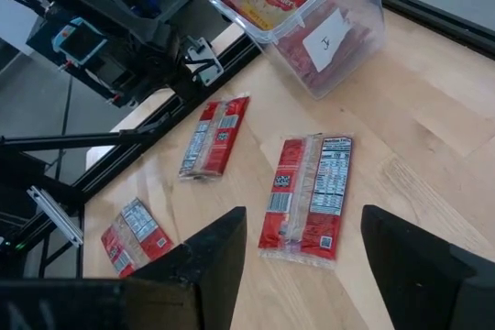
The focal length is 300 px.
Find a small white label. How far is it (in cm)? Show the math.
Location: (323, 41)
Edges: (311, 56), (348, 22)
Apparent size = sqrt((348 - 311)^2 + (56 - 22)^2) = 50 px
Actual size: about 6.4 cm
Distance = focal length * actual size / apparent size = 300 * 6.4 / 50 = 38.4 cm
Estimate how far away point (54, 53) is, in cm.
215.1
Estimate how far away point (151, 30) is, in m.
0.510
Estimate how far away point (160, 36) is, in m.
0.514
